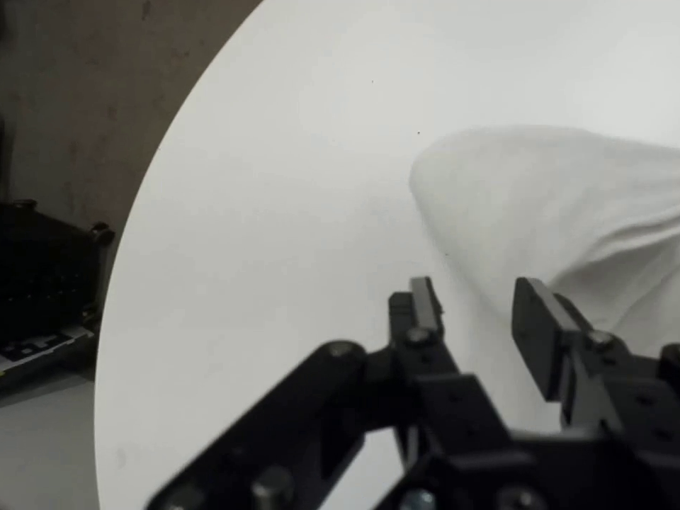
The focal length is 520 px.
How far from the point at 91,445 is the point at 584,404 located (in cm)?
131.6

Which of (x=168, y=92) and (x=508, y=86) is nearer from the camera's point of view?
(x=508, y=86)

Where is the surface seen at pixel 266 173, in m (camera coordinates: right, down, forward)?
(-0.056, -0.063, 0.407)

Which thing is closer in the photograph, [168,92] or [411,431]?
[411,431]

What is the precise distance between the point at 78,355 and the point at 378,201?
1.402 meters

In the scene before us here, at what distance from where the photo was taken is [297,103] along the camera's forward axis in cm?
38.8

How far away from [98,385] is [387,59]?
405 millimetres

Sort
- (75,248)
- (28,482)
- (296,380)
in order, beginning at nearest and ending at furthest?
(296,380) → (28,482) → (75,248)

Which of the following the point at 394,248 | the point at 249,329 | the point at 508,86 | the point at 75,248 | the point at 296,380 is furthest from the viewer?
the point at 75,248

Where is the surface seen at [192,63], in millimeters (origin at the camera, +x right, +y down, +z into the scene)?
(-338, -442, 1230)

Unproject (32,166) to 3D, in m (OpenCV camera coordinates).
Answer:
(-0.861, -0.249, 1.539)

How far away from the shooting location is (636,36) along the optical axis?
276 millimetres

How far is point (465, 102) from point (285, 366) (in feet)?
0.778

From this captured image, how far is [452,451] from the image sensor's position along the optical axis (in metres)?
0.083

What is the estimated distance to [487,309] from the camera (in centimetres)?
32.8

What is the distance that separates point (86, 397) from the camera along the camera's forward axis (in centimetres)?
143.9

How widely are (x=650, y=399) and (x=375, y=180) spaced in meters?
0.281

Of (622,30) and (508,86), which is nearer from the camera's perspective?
(622,30)

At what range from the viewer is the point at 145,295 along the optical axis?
1.579ft

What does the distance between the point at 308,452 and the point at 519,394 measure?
0.853 feet

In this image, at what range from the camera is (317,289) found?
0.391 m

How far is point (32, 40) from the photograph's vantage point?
4.887 ft

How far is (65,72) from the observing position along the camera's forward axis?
143.8cm
